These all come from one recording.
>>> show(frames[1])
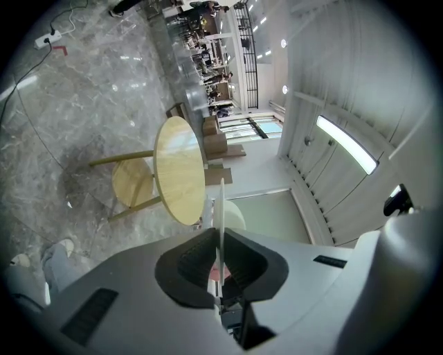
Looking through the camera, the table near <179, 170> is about 0.45 metres away.
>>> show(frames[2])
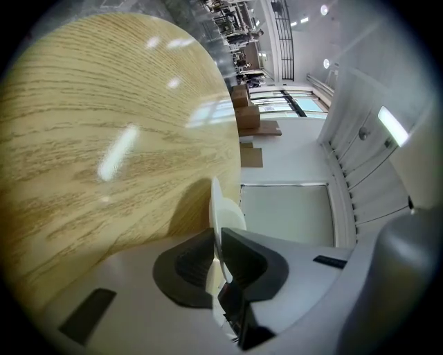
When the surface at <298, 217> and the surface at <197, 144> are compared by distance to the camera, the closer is the surface at <197, 144>.
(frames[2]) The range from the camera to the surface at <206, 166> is 0.15 metres.
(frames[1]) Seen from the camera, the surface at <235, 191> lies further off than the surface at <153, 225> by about 1.64 metres.
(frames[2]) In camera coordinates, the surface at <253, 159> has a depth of 2.43 metres.
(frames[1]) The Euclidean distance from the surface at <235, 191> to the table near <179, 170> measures 2.31 metres.
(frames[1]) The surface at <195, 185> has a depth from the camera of 0.63 metres.
